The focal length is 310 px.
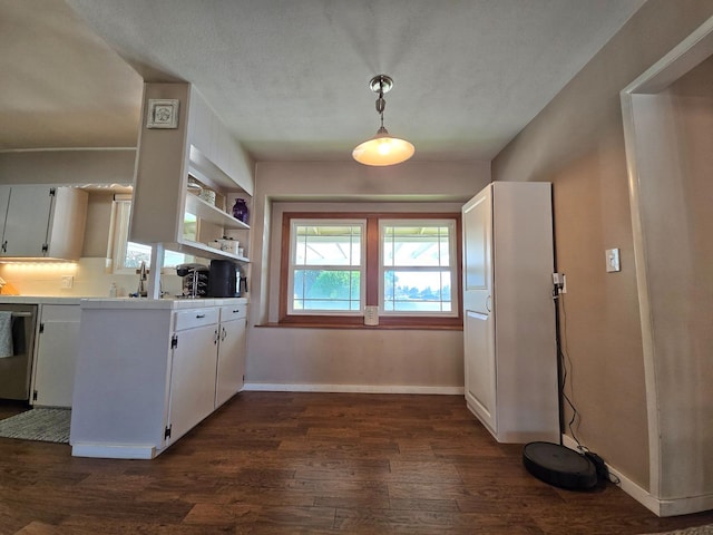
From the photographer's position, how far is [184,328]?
2047 millimetres

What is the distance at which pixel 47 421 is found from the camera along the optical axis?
2.31 meters

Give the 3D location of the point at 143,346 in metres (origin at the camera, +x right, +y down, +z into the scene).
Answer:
(-1.31, 0.48, 1.89)

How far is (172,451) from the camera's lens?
6.29 ft

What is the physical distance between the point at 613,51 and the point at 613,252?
1126mm

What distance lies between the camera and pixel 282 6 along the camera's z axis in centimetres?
157

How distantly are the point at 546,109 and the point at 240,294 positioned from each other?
3.18 metres

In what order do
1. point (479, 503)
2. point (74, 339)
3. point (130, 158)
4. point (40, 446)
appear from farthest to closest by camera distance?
point (130, 158) → point (74, 339) → point (40, 446) → point (479, 503)

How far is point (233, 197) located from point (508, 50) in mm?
2775

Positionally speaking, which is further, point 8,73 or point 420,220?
point 420,220

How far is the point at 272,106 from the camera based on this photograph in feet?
7.95

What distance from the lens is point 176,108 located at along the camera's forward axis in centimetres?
214

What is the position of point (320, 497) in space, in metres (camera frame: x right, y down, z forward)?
(-0.18, 1.14, 1.52)

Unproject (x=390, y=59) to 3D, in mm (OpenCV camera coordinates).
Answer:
(211, -1290, 1910)

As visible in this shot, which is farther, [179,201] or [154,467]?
[179,201]

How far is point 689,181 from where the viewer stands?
150 cm

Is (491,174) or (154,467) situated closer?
(154,467)

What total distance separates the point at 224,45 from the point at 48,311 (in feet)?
8.50

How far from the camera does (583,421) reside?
1.93 m

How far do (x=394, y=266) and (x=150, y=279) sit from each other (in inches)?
95.5

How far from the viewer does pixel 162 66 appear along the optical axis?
6.58 feet

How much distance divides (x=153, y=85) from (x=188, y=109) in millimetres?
317

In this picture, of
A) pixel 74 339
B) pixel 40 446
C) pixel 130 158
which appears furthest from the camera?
pixel 130 158
